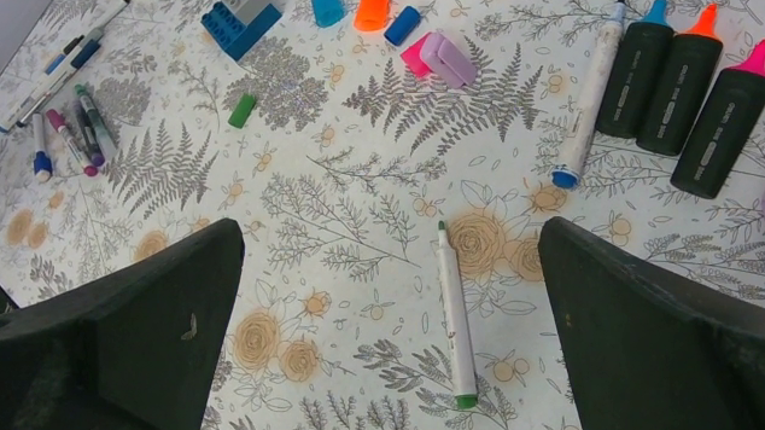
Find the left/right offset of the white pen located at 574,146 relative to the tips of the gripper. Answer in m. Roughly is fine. 0.11 m to the right.
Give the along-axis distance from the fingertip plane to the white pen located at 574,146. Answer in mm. ~128 mm.
